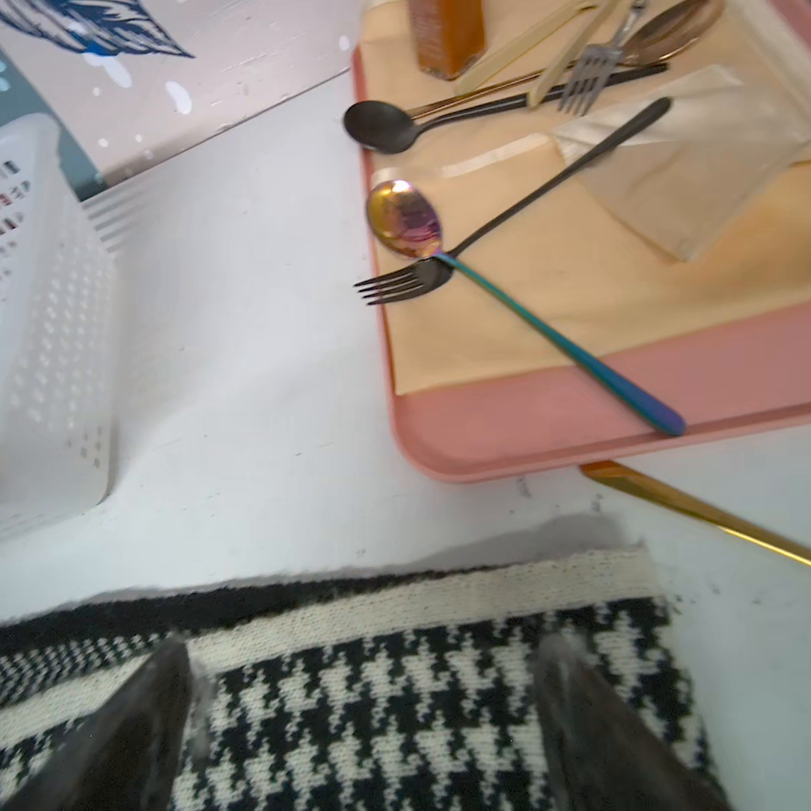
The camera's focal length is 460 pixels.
Would a rightward sideways sweep of the gripper, in the camera's view, be the direction that could clip the gold spoon @ (668, 35)? Yes
Were the gold spoon @ (668, 35) moved across to the gripper's other side, would it appear right of the gripper in the image? No
